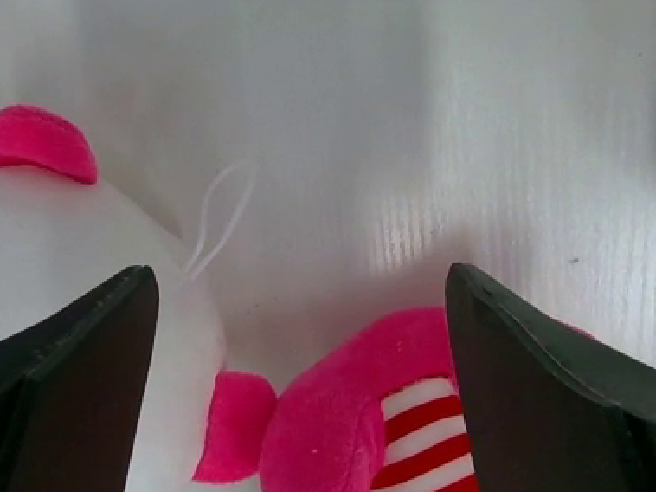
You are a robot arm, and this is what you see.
Q: For alignment with the pink toy at column 364, row 465, is a rightward move of the end effector required? Answer in JSON.
A: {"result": true}
Q: I want to know how far the pink toy at column 364, row 465 is from the camera. (Unit: centimetres) Answer in JSON.
A: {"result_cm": 20.5}
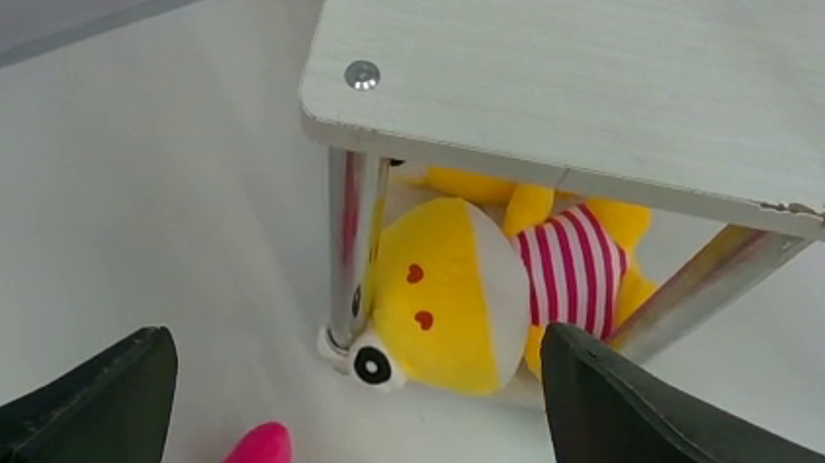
Q: For alignment with the yellow toy at column 468, row 294, is a rightward move of the end effector required? Answer in JSON.
A: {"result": true}
Q: I want to know how far the yellow toy at column 468, row 294 is from the camera. (Unit: centimetres) Answer in JSON.
A: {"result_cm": 43.7}
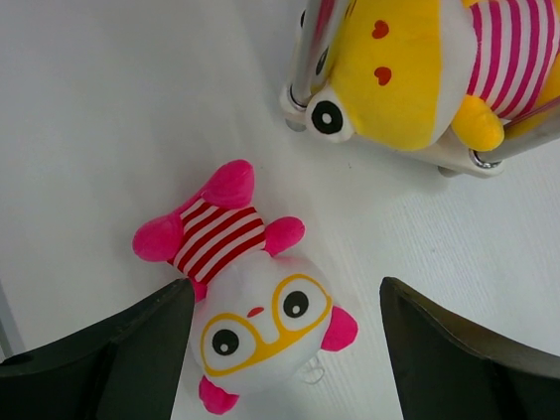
Q: For alignment with the toy at column 265, row 313, is a rightward move of the end effector required? Answer in JSON.
A: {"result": false}
Q: I want to know how far the red-and-white striped shirt at column 519, row 32 is from the camera. (Unit: centimetres) Answer in JSON.
A: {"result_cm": 25.2}
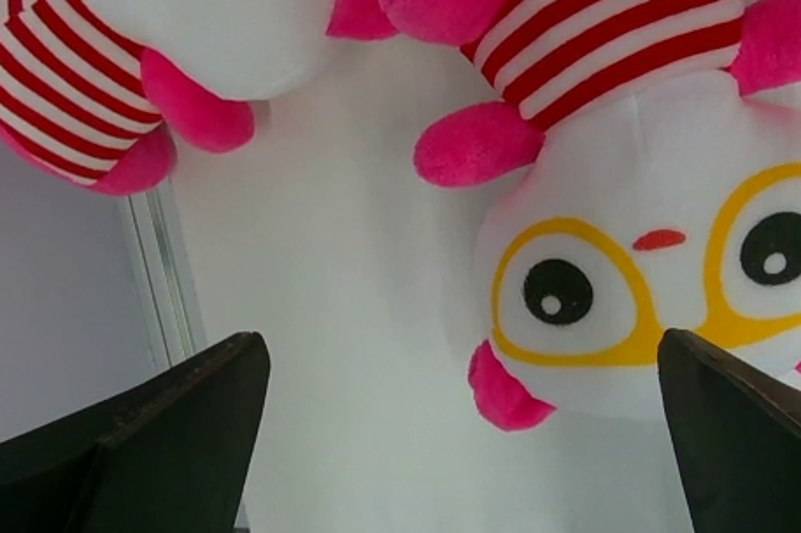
Q: I want to know how far the pink limb at column 484, row 141 is from the camera. (Unit: centimetres) Answer in JSON.
A: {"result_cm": 20.8}
